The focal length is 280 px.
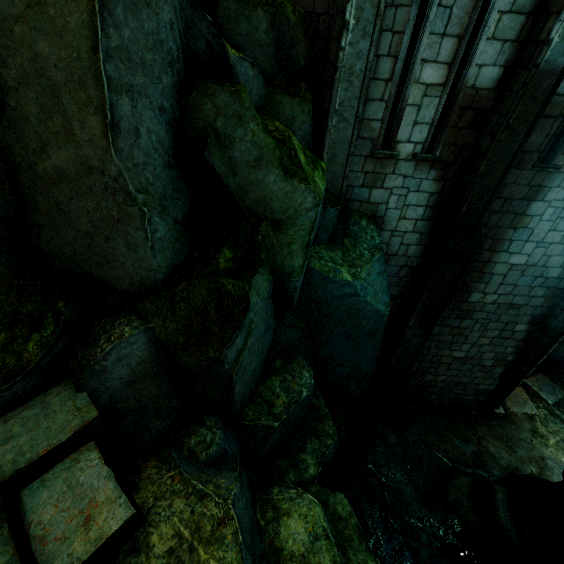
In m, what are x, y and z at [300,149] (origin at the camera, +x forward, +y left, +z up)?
(4.22, -0.27, 1.99)

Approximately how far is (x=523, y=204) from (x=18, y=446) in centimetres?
947

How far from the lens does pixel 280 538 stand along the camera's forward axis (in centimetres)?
322

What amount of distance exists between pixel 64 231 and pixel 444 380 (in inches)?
458

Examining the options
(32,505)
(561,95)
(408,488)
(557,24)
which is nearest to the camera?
(32,505)

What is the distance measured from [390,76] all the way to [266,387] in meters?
5.88

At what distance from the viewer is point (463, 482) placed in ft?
28.3

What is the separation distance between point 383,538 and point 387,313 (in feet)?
21.9

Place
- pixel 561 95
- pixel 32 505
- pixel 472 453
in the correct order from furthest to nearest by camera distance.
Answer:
pixel 472 453 → pixel 561 95 → pixel 32 505

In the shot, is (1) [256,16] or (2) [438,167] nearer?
(1) [256,16]

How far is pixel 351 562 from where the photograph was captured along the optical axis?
3.95 m

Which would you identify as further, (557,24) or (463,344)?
(463,344)

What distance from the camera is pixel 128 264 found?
2.96 meters

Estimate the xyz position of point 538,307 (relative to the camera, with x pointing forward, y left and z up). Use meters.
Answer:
(8.22, -7.46, -0.73)

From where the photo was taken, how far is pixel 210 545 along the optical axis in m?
2.52

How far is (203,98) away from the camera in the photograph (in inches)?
127

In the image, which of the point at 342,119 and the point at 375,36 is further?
the point at 342,119

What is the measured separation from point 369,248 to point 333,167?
1.95 m

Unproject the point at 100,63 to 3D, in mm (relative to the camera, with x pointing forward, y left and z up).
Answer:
(2270, 1457, 1762)

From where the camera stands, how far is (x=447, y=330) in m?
8.82

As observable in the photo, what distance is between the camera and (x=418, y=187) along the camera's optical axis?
638cm

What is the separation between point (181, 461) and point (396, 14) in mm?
7153

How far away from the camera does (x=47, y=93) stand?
7.77ft
